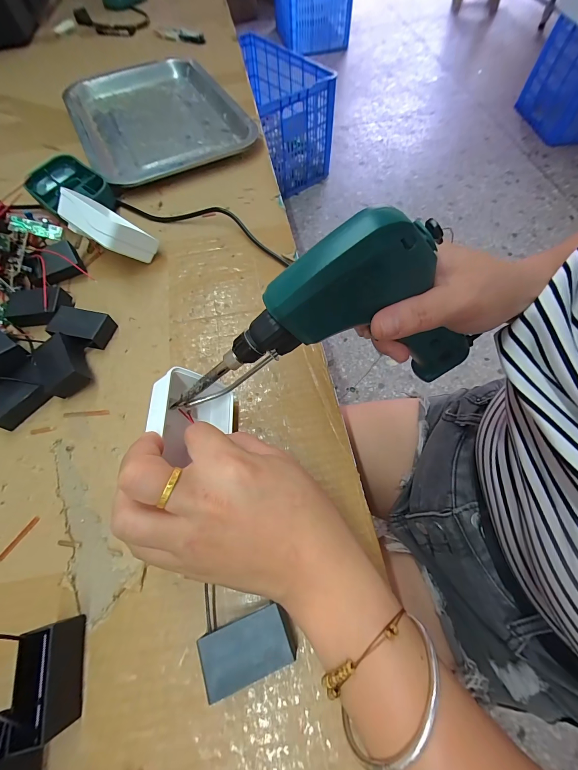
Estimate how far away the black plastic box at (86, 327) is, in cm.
28.1
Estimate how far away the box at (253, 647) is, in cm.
17.4
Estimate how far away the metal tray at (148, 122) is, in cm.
44.0
